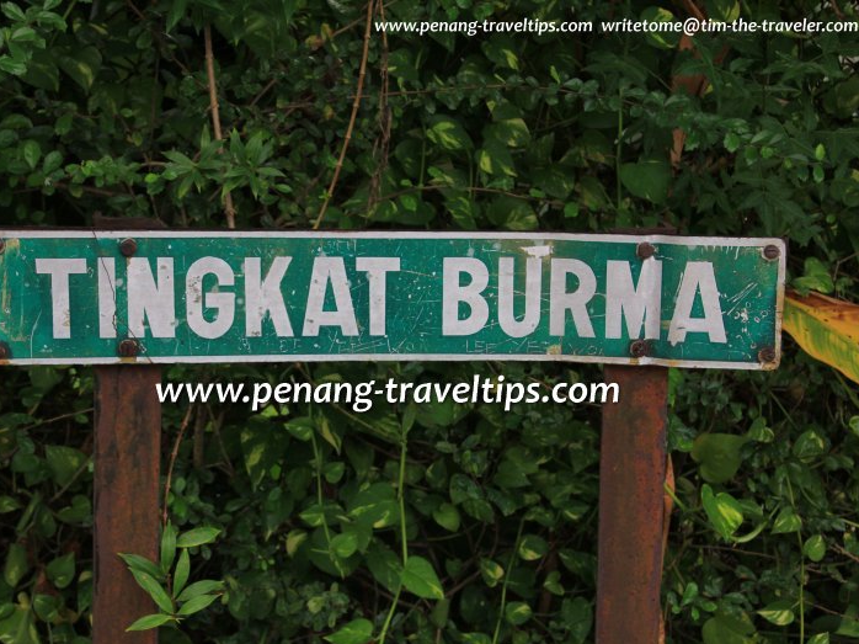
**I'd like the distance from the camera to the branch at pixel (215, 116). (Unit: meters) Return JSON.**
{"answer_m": 2.13}

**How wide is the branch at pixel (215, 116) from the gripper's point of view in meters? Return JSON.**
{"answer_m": 0.01}

